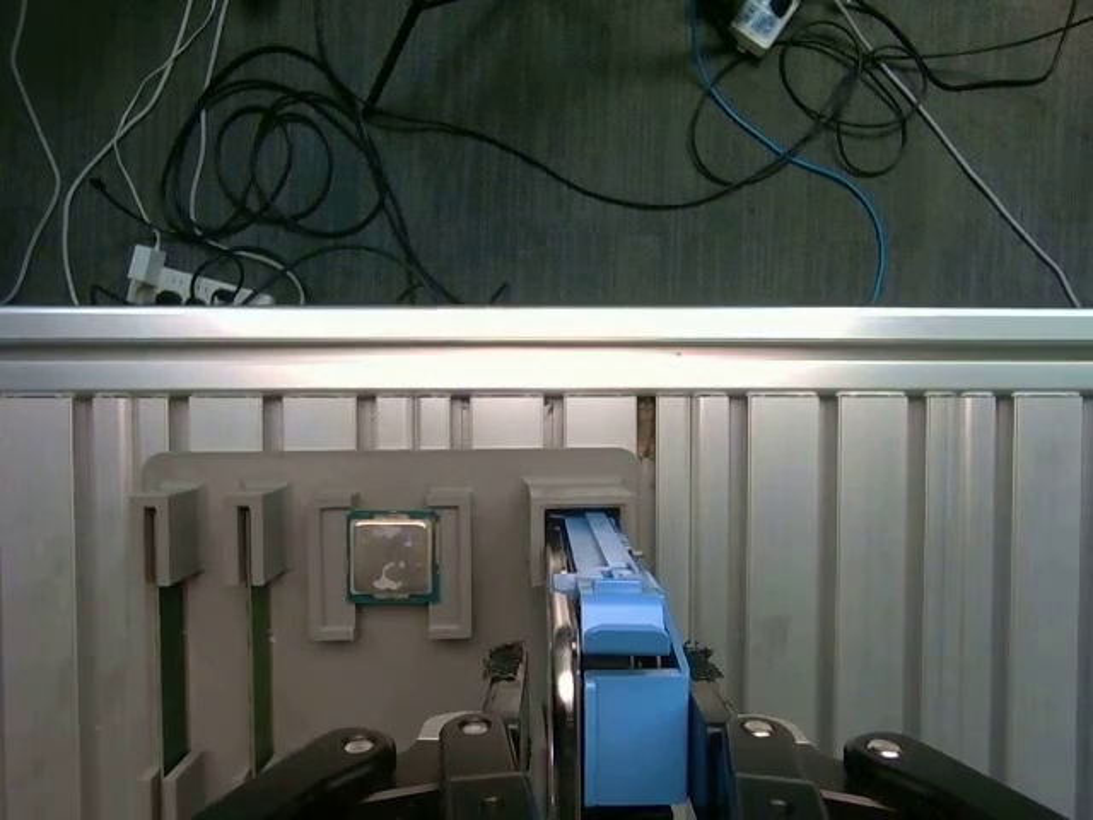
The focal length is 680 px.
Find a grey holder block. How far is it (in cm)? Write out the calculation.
Position in the image: (453, 614)
Endpoints: (450, 489), (450, 638)
Size in the image = 638 - 489 = 149 px
True size ≈ 6.0 cm
Distance from the camera = focal length · true size / size in the image = 680 · 6.0 / 149 = 27.4 cm
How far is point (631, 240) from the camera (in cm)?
111.8
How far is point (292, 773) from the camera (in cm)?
9.1
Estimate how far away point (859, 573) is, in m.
0.294
